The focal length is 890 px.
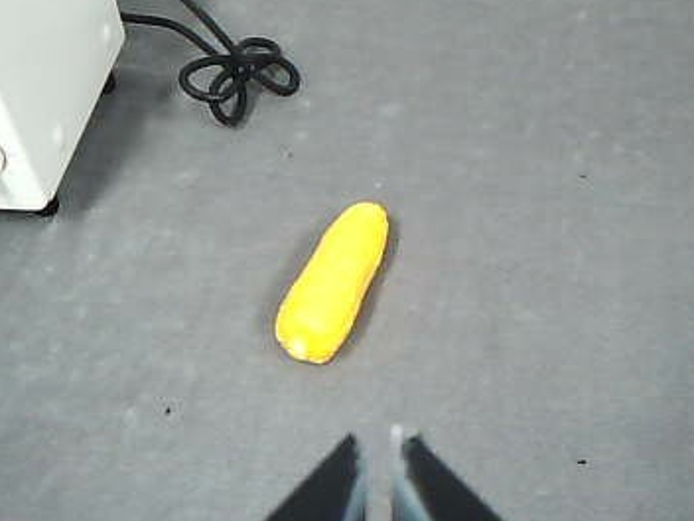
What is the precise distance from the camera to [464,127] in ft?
2.30

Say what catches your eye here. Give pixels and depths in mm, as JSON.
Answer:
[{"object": "yellow fruit", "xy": [336, 281], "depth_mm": 553}, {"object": "table", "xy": [689, 208], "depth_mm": 633}]

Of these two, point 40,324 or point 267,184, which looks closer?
point 40,324

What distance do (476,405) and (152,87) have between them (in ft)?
1.29

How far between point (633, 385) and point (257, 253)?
10.46 inches

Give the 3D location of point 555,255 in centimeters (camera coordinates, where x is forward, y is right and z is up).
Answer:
(61.0, 14.4, 0.3)

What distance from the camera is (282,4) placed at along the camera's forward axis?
82.2 centimetres

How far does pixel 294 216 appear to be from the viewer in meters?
0.65

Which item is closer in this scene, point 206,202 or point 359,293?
point 359,293

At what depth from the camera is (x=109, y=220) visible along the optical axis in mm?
648

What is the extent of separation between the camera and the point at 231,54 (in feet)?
2.35

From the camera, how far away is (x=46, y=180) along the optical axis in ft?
1.97

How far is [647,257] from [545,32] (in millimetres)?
268

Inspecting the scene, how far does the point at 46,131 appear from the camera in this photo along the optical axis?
23.58 inches

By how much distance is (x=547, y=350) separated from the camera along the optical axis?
0.56m

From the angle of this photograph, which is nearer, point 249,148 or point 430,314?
point 430,314

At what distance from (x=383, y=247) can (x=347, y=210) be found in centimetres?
3.5

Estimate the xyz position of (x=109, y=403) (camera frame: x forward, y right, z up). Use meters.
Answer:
(0.544, -0.144, -0.087)
